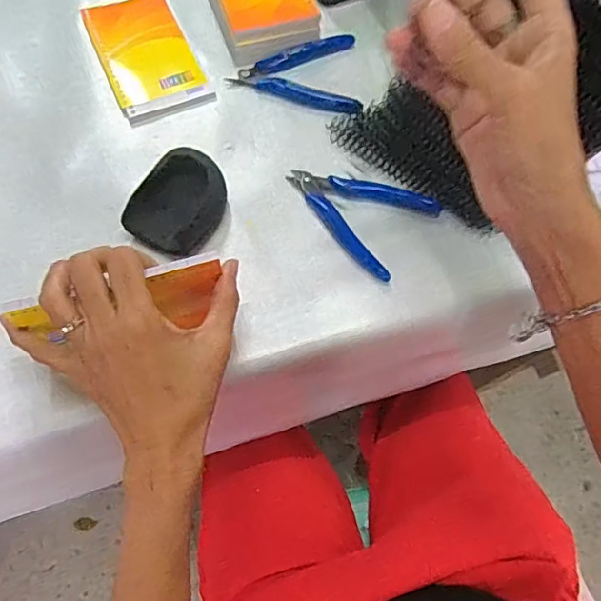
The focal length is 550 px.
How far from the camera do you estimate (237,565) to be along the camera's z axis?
1.592ft

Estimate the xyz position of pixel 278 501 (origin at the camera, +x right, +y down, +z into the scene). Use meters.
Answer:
(-0.022, 0.202, 0.532)

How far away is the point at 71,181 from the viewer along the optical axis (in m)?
0.457

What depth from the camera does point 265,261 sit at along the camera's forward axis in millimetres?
433

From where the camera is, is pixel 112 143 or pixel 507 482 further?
pixel 507 482

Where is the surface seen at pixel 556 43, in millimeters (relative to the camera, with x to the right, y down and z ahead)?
(127, -126, 290)

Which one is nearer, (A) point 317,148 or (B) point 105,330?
(B) point 105,330

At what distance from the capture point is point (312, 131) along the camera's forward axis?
48.9 centimetres

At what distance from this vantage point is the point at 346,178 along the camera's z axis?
470 mm

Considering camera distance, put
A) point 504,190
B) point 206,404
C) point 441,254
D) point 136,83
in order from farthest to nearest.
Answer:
point 136,83, point 441,254, point 206,404, point 504,190

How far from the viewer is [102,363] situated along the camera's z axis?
1.047ft

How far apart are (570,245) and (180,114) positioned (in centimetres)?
34.0

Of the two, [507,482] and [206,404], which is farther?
[507,482]

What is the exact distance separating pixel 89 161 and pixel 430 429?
0.431m

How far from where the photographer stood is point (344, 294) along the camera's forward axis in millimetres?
421

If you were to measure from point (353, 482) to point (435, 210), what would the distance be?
34.3cm

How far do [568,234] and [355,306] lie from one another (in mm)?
163

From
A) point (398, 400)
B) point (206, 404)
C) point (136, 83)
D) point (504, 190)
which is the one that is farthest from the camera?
point (398, 400)

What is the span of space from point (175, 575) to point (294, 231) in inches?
10.40

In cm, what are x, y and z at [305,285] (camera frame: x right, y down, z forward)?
(0.3, -1.0, 42.4)

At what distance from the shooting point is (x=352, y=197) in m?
0.462

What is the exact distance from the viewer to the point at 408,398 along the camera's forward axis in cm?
64.3

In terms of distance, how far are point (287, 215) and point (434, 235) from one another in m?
0.120
